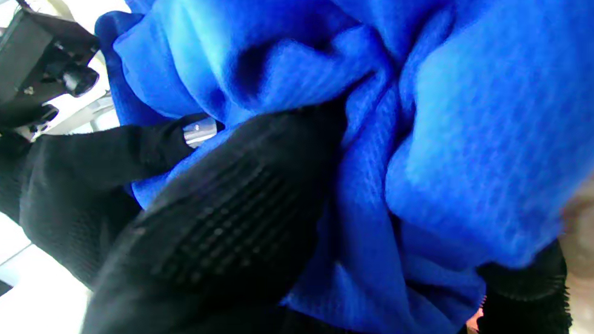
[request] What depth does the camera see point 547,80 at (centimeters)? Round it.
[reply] ~5cm
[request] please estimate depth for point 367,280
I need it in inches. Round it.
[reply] ~3in
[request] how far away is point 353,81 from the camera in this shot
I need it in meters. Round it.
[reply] ~0.07m
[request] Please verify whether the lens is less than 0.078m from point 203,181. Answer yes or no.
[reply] yes
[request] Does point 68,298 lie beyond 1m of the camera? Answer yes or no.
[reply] no
